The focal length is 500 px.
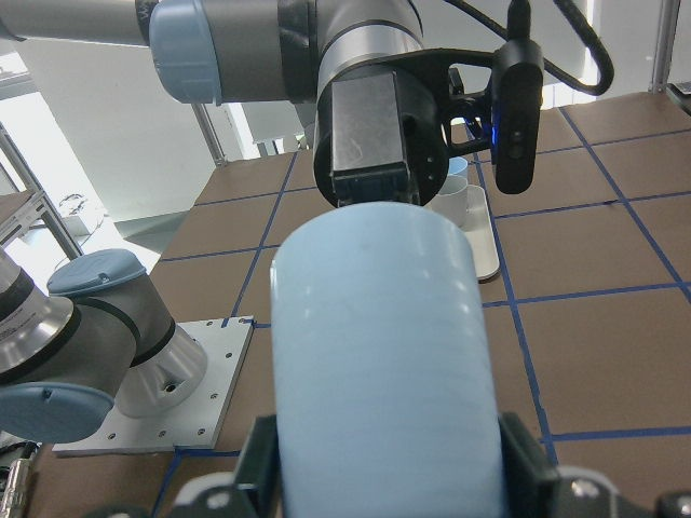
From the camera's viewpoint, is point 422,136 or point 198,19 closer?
point 422,136

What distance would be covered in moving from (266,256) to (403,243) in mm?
922

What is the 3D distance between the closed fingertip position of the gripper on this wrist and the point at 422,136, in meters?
0.148

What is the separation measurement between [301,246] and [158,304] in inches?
24.01

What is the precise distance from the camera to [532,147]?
281mm

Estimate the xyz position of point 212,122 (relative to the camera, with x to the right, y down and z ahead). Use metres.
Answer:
(-0.392, -0.376, 1.406)

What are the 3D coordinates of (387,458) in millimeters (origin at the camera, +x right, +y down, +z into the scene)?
(8, 48, 118)

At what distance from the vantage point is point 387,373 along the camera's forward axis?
0.124 m

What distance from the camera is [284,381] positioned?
0.141 meters

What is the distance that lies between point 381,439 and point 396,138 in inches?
4.35

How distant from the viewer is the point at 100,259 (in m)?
0.670

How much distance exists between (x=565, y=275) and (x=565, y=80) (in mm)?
516

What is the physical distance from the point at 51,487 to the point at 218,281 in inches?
17.44

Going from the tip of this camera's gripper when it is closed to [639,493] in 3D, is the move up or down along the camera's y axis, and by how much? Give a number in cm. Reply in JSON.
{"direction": "down", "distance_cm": 18.8}

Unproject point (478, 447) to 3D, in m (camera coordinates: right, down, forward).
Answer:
(0.032, 0.048, 0.125)

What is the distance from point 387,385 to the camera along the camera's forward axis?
0.123m

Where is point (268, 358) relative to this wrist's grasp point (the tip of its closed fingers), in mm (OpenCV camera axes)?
(-144, 105, 638)

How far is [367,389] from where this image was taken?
0.124 metres

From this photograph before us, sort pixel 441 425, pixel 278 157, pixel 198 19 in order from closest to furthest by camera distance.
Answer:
pixel 441 425, pixel 198 19, pixel 278 157

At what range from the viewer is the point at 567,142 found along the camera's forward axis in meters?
1.138

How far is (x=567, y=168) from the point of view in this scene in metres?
1.049

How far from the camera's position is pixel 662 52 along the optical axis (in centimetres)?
118.3

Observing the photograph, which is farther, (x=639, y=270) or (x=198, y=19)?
(x=639, y=270)

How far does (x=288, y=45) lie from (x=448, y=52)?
0.117 meters

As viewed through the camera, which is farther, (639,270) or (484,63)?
(639,270)

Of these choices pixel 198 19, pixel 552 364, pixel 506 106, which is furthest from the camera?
pixel 552 364

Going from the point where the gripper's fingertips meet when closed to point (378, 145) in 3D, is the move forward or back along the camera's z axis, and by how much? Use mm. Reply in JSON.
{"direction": "forward", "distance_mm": 24}
